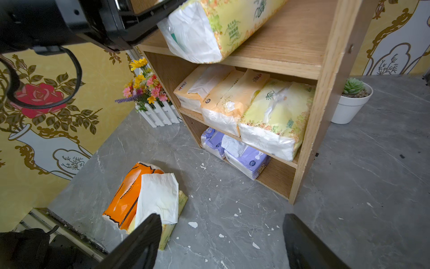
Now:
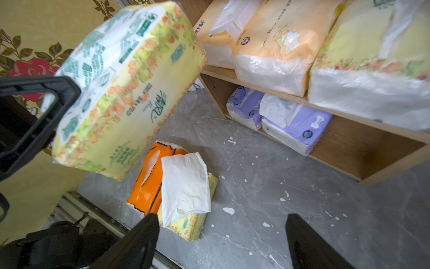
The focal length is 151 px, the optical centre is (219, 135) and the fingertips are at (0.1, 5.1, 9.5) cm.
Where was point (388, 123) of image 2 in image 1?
[277, 156]
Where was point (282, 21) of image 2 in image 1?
[227, 94]
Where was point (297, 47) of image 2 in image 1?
[234, 109]
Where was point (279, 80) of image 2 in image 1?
[224, 126]
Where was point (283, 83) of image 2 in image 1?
[227, 128]
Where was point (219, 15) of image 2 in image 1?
[195, 82]
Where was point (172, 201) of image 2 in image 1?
[145, 211]
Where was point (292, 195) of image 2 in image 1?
[243, 211]
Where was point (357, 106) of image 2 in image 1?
[261, 145]
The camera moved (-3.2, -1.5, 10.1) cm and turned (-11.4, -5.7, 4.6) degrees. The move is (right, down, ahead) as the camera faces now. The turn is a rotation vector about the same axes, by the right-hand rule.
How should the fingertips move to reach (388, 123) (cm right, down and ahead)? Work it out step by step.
Match in image 1: (277, 156)
Lens distortion: small
Without the rotation = (277, 156) rotated by (11.4, 5.7, -4.6) degrees = (295, 121)
Parallax in x = 295 − 388 = -93 px
Pixels from centre = 295 − 219 = 76 px
Depth = (focal length × move right − pixels from centre × move ahead) / parallax = (151 × (-3.2) − 76 × 10.1) / (-93) = (-483.2 − 767.6) / (-93) = -1250.8 / (-93) = 13.4 cm
Right of the camera = (x − centre x) × depth / focal length = (388 − 219) × 13.4 / 151 = 15.0 cm
Down from the camera = (y − centre y) × depth / focal length = (123 − 135) × 13.4 / 151 = -1.1 cm
Offset = (right, down, depth) − fingertips = (15.0, -1.1, 13.4) − (0.1, 5.1, 9.5) = (14.9, -6.2, 3.9) cm
If I closed now, would that point be between the fingertips? no
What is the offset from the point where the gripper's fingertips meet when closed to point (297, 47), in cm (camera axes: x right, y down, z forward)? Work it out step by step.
Match in image 1: (234, 109)
Lens distortion: small
Without the rotation = (234, 109) rotated by (11.4, 5.7, -4.6) degrees = (247, 74)
Parallax in x = 247 − 297 = -50 px
Pixels from centre = 247 − 219 = 28 px
Depth = (focal length × move right − pixels from centre × move ahead) / parallax = (151 × (-3.2) − 28 × 10.1) / (-50) = (-483.2 − 282.8) / (-50) = -766 / (-50) = 15.3 cm
Right of the camera ≈ 7.9 cm
Down from the camera ≈ -8.3 cm
Offset = (right, down, depth) − fingertips = (7.9, -8.3, 15.3) − (0.1, 5.1, 9.5) = (7.8, -13.4, 5.8) cm
If I closed now, would that point be between the fingertips? no
